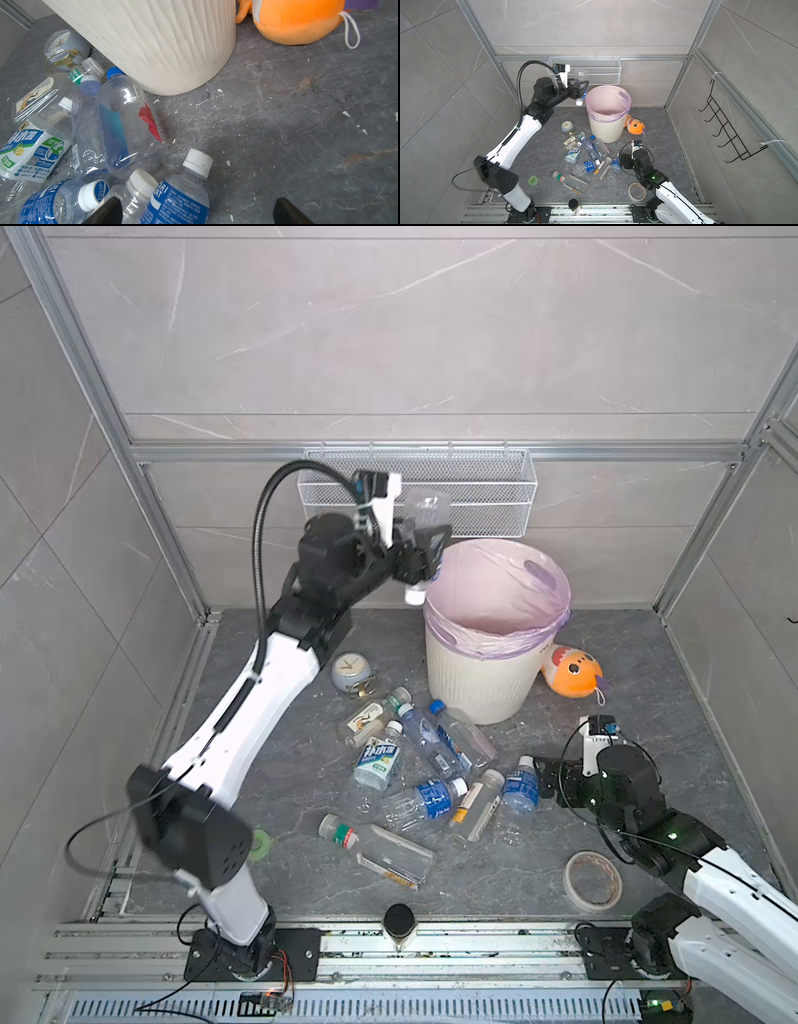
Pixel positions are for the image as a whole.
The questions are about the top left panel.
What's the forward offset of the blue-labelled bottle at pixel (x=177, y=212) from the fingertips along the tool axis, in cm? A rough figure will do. About 3 centimetres.
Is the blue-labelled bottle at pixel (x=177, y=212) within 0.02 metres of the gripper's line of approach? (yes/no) no
